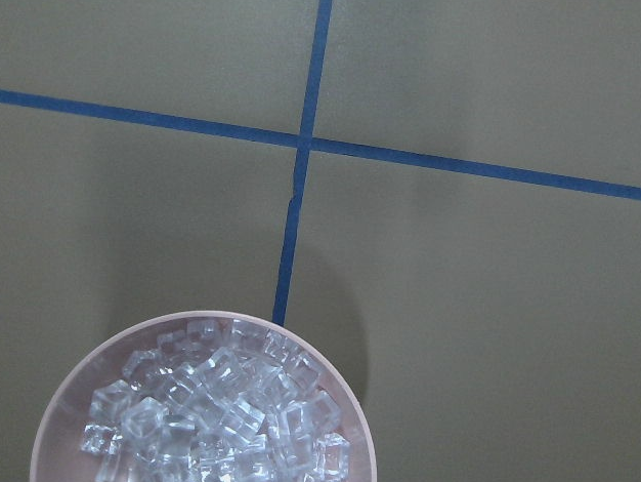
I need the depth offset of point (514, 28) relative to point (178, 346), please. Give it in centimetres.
5.1 centimetres
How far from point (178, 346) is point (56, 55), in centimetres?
24.1 centimetres
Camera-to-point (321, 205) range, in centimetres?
37.2 centimetres
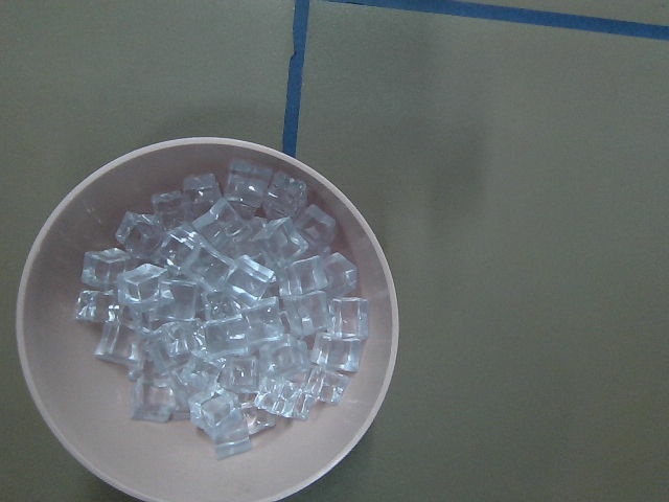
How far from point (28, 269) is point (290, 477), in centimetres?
18.4 centimetres
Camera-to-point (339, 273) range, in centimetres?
30.6 centimetres
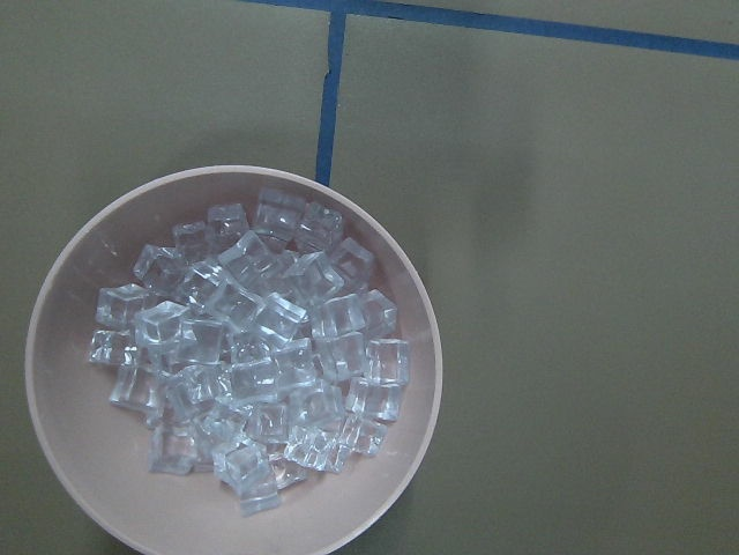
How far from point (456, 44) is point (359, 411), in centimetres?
24.1 centimetres
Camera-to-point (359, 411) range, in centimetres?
31.3 centimetres
